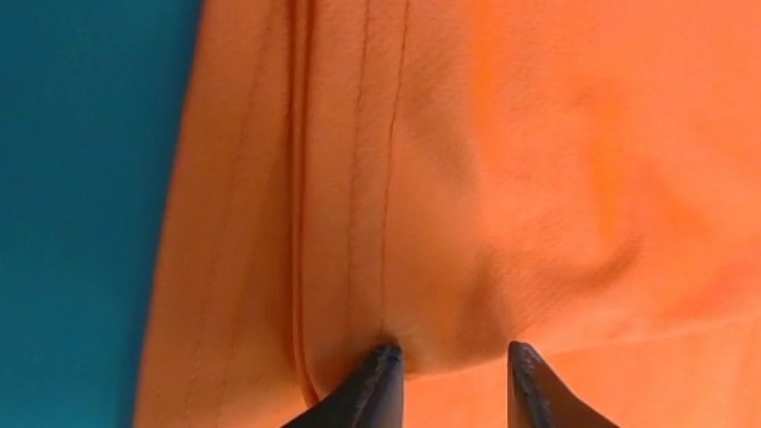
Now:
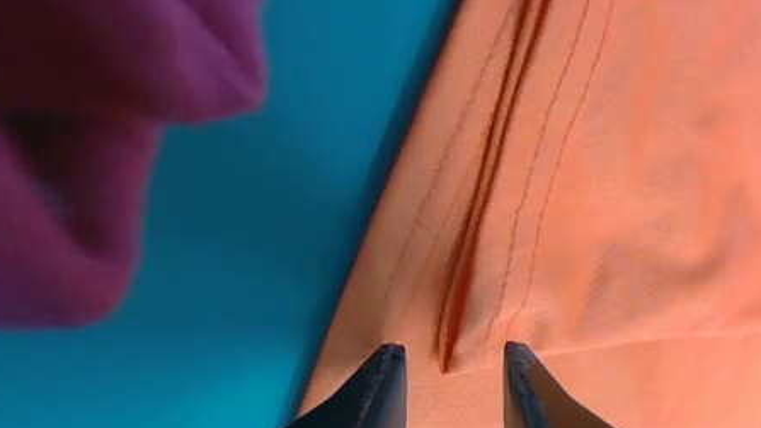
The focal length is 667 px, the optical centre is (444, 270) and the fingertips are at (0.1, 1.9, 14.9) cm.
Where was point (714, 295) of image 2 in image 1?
[629, 297]
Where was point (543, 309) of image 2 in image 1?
[409, 331]
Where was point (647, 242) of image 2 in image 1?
[532, 245]
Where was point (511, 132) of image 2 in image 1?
[314, 136]
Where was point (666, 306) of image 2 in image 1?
[567, 314]
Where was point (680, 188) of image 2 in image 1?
[562, 179]
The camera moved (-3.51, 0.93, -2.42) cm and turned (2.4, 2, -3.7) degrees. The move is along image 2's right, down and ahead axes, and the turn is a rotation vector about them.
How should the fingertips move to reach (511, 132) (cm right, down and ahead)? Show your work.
Match in image 1: (314, 136)
Lens distortion: small
Without the rotation = (314, 136) rotated by (-2.4, -2, 3.7) degrees = (299, 155)
Shift in x = 299 - 511 = -212 px
Pixels from centre = 299 - 444 = -145 px
Depth = (focal length × move right - pixels from centre × move ahead) / shift = (667 × (-3.51) - (-145) × (-2.42)) / (-212) = (-2341.17 - 350.9) / (-212) = -2692.07 / (-212) = 12.7 cm
Right of the camera = (x - centre x) × depth / focal length = (511 - 444) × 12.7 / 667 = 1.3 cm
Down from the camera = (y - centre y) × depth / focal length = (132 - 270) × 12.7 / 667 = -2.6 cm
From the fingertips = (right, down, depth) - fingertips = (1.3, -2.6, 12.7) - (0.1, 1.9, 14.9) = (1.2, -4.5, -2.2) cm
Between the fingers? no
